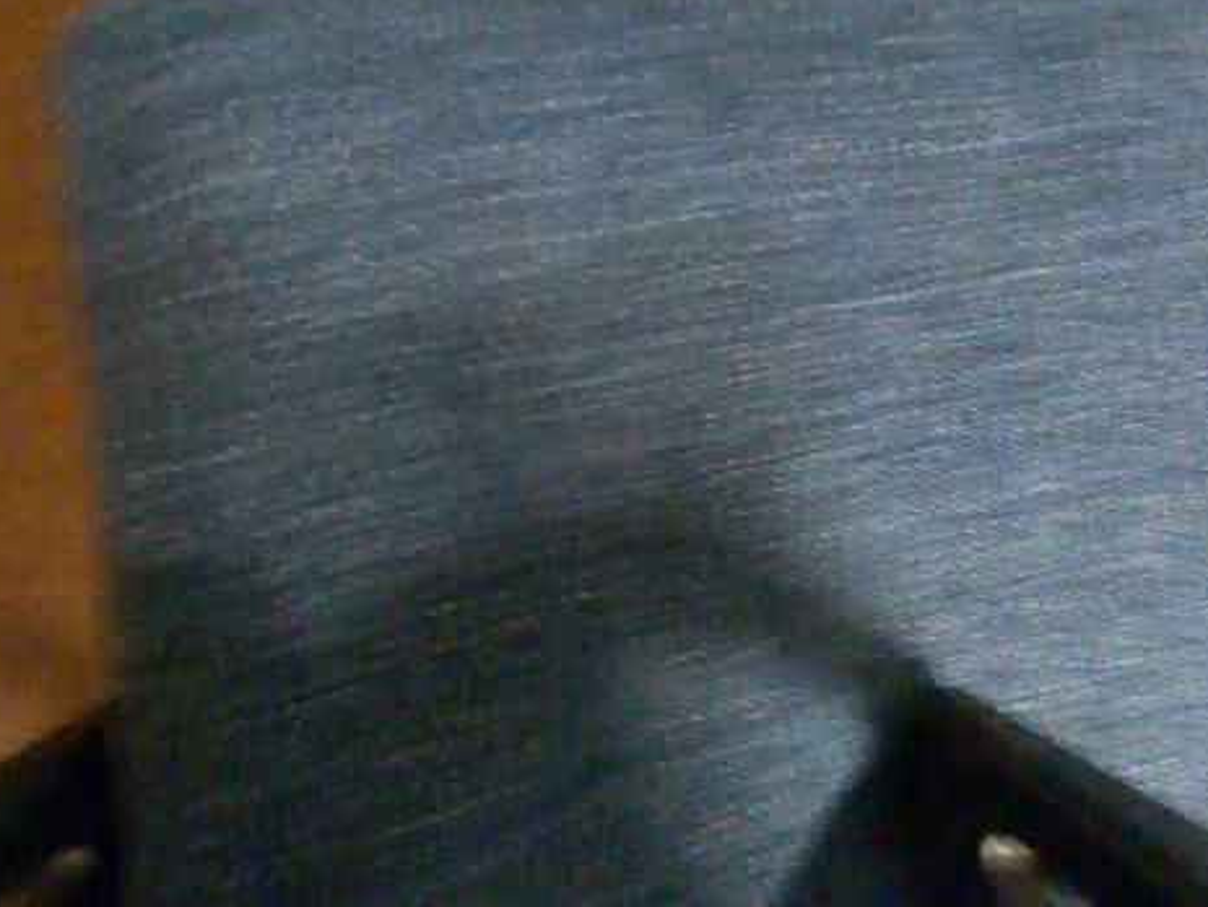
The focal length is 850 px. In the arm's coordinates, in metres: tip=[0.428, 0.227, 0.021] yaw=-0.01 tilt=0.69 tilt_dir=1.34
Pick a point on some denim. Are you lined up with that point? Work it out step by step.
Denim: pixel (879, 248)
Going straight down, the gripper lands at: (535, 739)
Offset right in the image: about 0.041 m
Offset up in the image: about 0.059 m
Image right, in the arm's axes = (cos(yaw), sin(yaw)) = (cos(-0.01), sin(-0.01)) = (1.000, -0.010)
Image up, in the arm's axes = (-sin(yaw), cos(yaw)) = (0.010, 1.000)
Move = offset right * image right + offset up * image up = 0.041 * (1.000, -0.010) + 0.059 * (0.010, 1.000) = (0.042, 0.059) m
Goal = tip + move = (0.428, 0.227) + (0.042, 0.059) = (0.470, 0.286) m
Length of the move = sqrt(0.042^2 + 0.059^2) = 0.072 m
Lined up (within 0.02 m)? 0.072 >= 0.02, so no
